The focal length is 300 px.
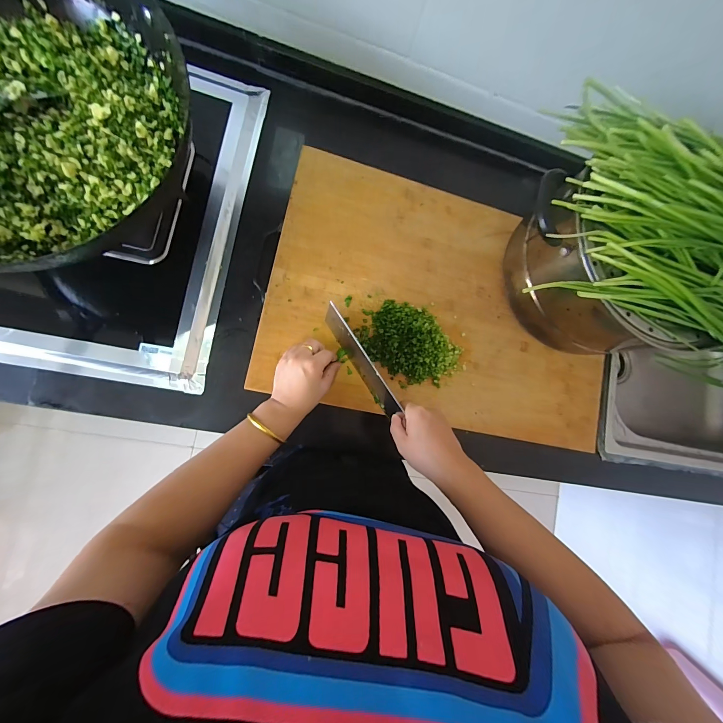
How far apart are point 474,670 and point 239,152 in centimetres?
62.4

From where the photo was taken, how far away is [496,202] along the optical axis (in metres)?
0.54

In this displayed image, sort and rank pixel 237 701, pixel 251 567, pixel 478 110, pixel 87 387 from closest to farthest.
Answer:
1. pixel 237 701
2. pixel 251 567
3. pixel 87 387
4. pixel 478 110

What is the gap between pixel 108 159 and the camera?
12.90 inches

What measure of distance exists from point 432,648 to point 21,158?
0.54 meters

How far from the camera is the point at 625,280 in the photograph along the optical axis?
0.34 metres

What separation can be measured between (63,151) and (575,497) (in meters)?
1.76

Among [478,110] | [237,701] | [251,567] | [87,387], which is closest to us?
[237,701]

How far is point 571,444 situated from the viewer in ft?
1.71

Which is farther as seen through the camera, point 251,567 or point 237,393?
point 237,393

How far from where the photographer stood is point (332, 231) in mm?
474

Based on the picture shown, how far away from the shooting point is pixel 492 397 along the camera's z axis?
0.51 metres

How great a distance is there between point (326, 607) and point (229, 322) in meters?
0.39

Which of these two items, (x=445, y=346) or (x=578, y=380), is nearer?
(x=445, y=346)

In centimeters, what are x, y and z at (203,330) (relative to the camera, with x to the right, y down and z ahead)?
(-22.7, -4.5, 43.8)

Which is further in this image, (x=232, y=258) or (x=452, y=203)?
(x=452, y=203)

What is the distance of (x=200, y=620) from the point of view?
149 mm

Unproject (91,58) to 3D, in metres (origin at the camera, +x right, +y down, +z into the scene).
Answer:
(-0.297, -0.333, 0.335)

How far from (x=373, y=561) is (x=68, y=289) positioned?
2.060ft

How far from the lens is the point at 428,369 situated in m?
0.48

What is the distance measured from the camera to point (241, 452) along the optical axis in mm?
328

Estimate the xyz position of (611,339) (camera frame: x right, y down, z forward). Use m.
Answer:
(0.432, -0.039, 0.525)

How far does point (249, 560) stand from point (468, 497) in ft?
0.72
